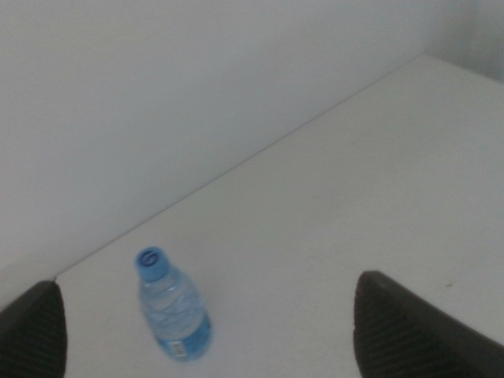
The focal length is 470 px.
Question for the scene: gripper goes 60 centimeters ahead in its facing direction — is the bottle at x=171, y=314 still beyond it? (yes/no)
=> No.
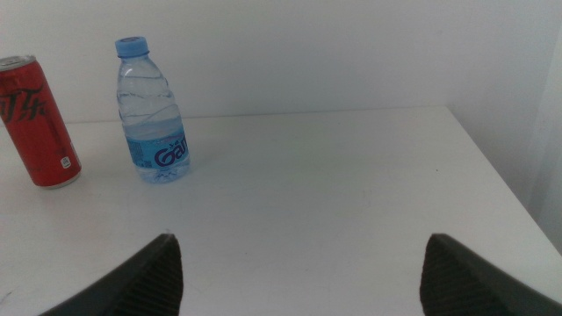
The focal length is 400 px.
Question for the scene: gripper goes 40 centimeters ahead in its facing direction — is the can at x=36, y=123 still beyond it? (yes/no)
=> No.
